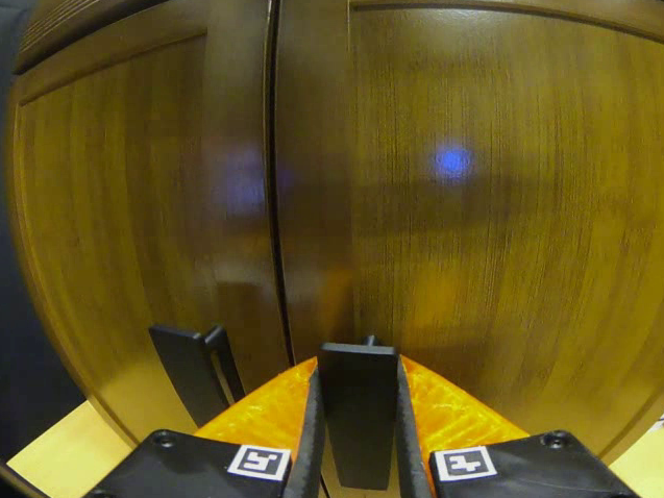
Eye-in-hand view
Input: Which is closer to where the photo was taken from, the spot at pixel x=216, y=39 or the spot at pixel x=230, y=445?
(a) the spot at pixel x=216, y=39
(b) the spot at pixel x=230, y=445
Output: b
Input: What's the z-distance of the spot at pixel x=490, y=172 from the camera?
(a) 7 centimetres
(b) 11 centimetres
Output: b
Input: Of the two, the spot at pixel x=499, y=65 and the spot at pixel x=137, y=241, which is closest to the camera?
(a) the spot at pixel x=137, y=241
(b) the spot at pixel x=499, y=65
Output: b
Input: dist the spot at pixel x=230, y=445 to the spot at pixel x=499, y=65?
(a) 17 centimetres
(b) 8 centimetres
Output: a
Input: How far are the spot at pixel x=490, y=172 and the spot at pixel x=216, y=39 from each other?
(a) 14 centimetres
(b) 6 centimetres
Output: a
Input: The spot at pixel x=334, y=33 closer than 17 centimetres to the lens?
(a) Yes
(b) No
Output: a
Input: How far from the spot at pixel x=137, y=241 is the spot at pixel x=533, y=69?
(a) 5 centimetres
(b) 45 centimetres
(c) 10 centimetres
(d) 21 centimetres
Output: d
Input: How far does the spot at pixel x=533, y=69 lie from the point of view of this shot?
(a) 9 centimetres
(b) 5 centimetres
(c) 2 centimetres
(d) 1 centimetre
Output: a
